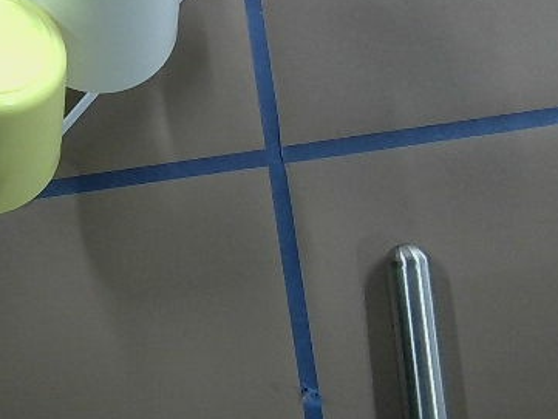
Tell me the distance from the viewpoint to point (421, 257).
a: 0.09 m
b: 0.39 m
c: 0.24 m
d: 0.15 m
b: 0.39 m
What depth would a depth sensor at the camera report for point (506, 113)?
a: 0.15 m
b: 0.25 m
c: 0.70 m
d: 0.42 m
d: 0.42 m
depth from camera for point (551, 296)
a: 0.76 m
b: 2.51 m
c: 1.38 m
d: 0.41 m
d: 0.41 m
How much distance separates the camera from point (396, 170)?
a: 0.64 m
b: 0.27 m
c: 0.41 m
c: 0.41 m
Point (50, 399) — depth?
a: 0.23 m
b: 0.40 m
b: 0.40 m
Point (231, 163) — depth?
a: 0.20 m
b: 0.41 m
b: 0.41 m
